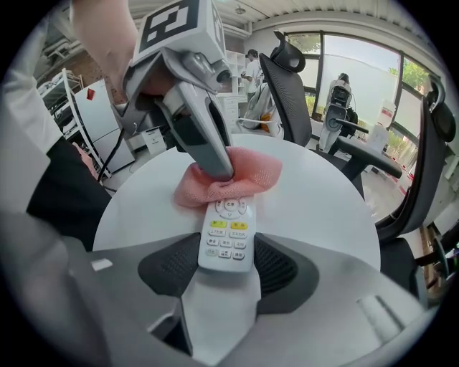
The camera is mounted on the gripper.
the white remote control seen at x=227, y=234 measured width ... 2 inches.
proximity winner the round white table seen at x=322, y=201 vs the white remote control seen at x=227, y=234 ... The white remote control.
